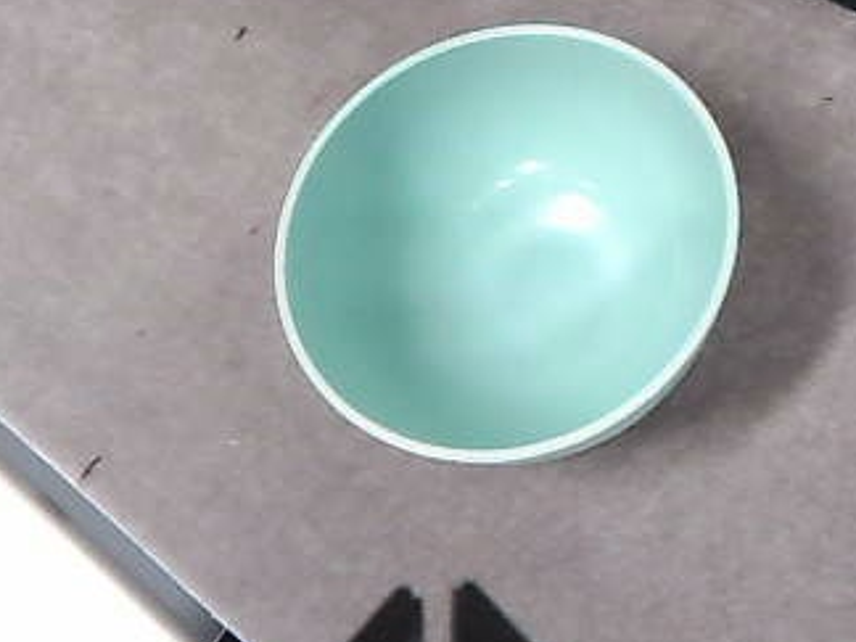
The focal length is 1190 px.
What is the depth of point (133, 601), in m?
0.36
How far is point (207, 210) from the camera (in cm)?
39.9
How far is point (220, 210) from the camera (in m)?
0.40
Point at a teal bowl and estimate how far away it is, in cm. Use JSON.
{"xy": [508, 239], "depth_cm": 35.9}
